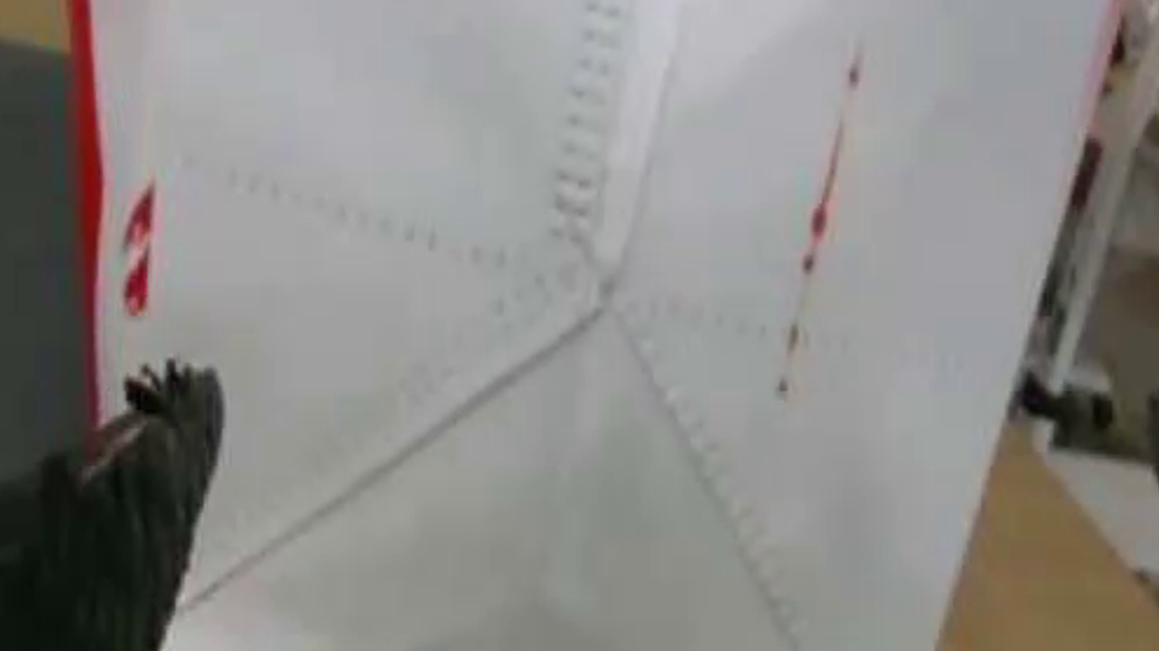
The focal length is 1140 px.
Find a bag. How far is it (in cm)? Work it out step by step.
Location: (593, 19)
Opposite edges: (90, 182), (1066, 182)
Apparent size = 1066 - 90 = 976 px
Physical size ~ 21.9 cm
Distance from the camera = focal length * physical size / apparent size = 1140 * 21.9 / 976 = 25.6 cm
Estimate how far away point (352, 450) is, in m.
0.26
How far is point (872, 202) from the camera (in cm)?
24.3
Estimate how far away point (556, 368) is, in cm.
24.9
